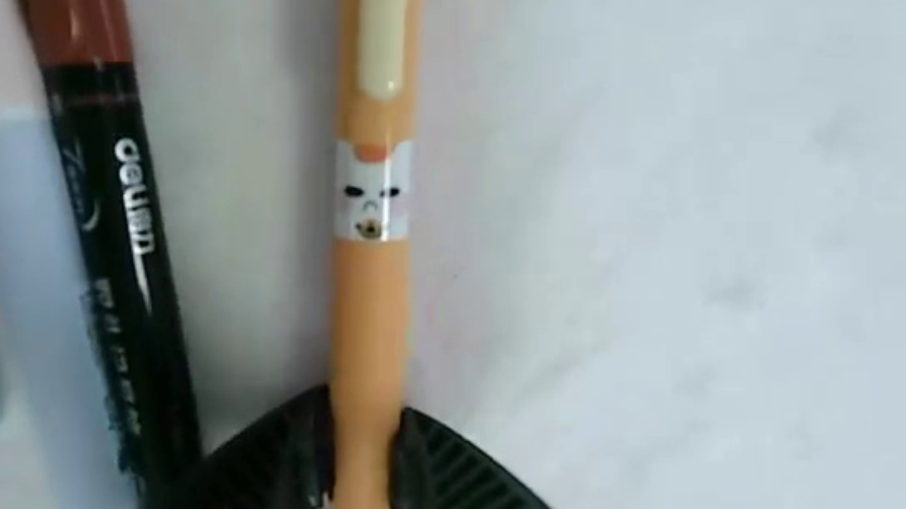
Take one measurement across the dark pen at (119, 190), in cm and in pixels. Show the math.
Actual size ≈ 1.3 cm
Endpoints: (71, 201), (153, 183)
Size in pixels = √((153 - 71)² + (201 - 183)²) = 84 px
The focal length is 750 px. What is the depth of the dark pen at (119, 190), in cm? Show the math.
Distance from the camera = focal length × actual size / size in pixels = 750 × 1.3 / 84 = 11.6 cm
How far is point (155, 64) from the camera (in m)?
0.123
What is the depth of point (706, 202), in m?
0.140
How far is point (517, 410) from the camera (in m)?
0.148
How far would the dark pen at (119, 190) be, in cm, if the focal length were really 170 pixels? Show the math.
Distance from the camera = focal length × actual size / size in pixels = 170 × 1.3 / 84 = 2.6 cm
